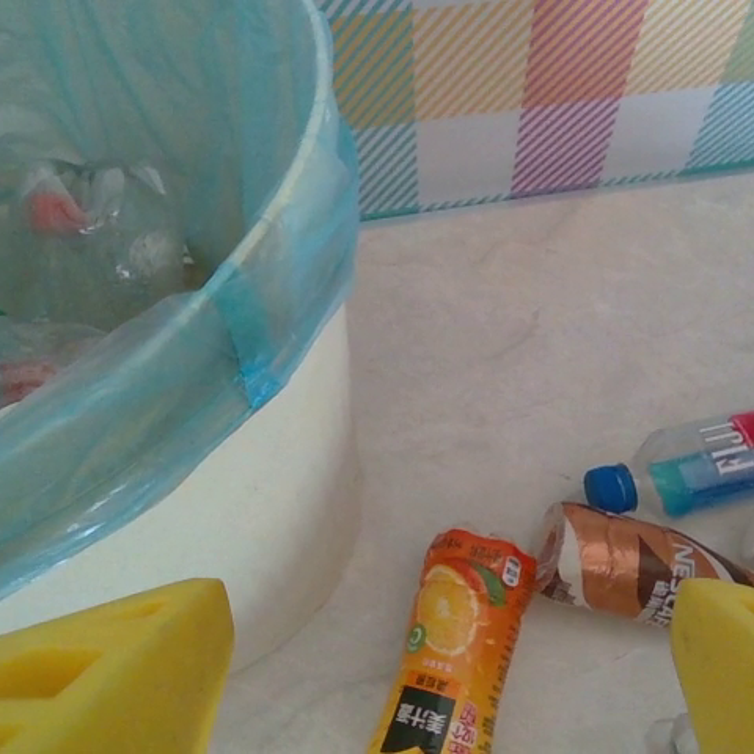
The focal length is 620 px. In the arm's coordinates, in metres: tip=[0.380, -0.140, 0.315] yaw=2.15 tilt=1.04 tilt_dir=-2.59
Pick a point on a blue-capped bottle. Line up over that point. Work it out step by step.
Blue-capped bottle: pixel (739, 456)
Spot straight below the gripper: (430, 731)
Offset right in the picture: about 0.185 m
Offset up in the picture: about 0.142 m
Picture right, in the arm's axes = (cos(yaw), sin(yaw)) = (cos(2.15), sin(2.15)) = (-0.547, 0.837)
Picture up, in the arm's axes = (-sin(yaw), cos(yaw)) = (-0.837, -0.547)
Move = offset right * picture right + offset up * picture up = 0.185 * (-0.547, 0.837) + 0.142 * (-0.837, -0.547) = (-0.220, 0.077) m
Target = tip + move = (0.380, -0.140) + (-0.220, 0.077) = (0.160, -0.063) m
Distance to move = sqrt((-0.220)^2 + 0.077^2) = 0.233 m
Lined up to begin with (within 0.02 m)? 0.233 >= 0.02, so no
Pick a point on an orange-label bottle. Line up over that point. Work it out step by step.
Orange-label bottle: pixel (453, 630)
Spot straight below the gripper: (430, 731)
Offset right in the picture: about 0.012 m
Offset up in the picture: about 0.045 m
Picture right, in the arm's axes = (cos(yaw), sin(yaw)) = (cos(2.15), sin(2.15)) = (-0.547, 0.837)
Picture up, in the arm's axes = (-sin(yaw), cos(yaw)) = (-0.837, -0.547)
Move = offset right * picture right + offset up * picture up = 0.012 * (-0.547, 0.837) + 0.045 * (-0.837, -0.547) = (-0.044, -0.015) m
Target = tip + move = (0.380, -0.140) + (-0.044, -0.015) = (0.336, -0.155) m
Distance to move = sqrt((-0.044)^2 + (-0.015)^2) = 0.046 m
Lined up to begin with (within 0.02 m)? 0.046 >= 0.02, so no
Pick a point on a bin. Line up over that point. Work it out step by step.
Bin: pixel (291, 473)
Spot straight below the gripper: (430, 731)
Offset right in the picture: about -0.052 m
Offset up in the picture: about 0.074 m
Picture right, in the arm's axes = (cos(yaw), sin(yaw)) = (cos(2.15), sin(2.15)) = (-0.547, 0.837)
Picture up, in the arm's axes = (-sin(yaw), cos(yaw)) = (-0.837, -0.547)
Move = offset right * picture right + offset up * picture up = -0.052 * (-0.547, 0.837) + 0.074 * (-0.837, -0.547) = (-0.033, -0.084) m
Target = tip + move = (0.380, -0.140) + (-0.033, -0.084) = (0.347, -0.224) m
Distance to move = sqrt((-0.033)^2 + (-0.084)^2) = 0.090 m
Lined up to begin with (within 0.02 m)? 0.090 >= 0.02, so no
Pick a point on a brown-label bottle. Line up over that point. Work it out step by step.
Brown-label bottle: pixel (629, 563)
Spot straight below the gripper: (430, 731)
Offset right in the picture: about 0.106 m
Offset up in the picture: about 0.078 m
Picture right, in the arm's axes = (cos(yaw), sin(yaw)) = (cos(2.15), sin(2.15)) = (-0.547, 0.837)
Picture up, in the arm's axes = (-sin(yaw), cos(yaw)) = (-0.837, -0.547)
Move = offset right * picture right + offset up * picture up = 0.106 * (-0.547, 0.837) + 0.078 * (-0.837, -0.547) = (-0.123, 0.046) m
Target = tip + move = (0.380, -0.140) + (-0.123, 0.046) = (0.257, -0.094) m
Distance to move = sqrt((-0.123)^2 + 0.046^2) = 0.131 m
Lined up to begin with (within 0.02 m)? 0.131 >= 0.02, so no
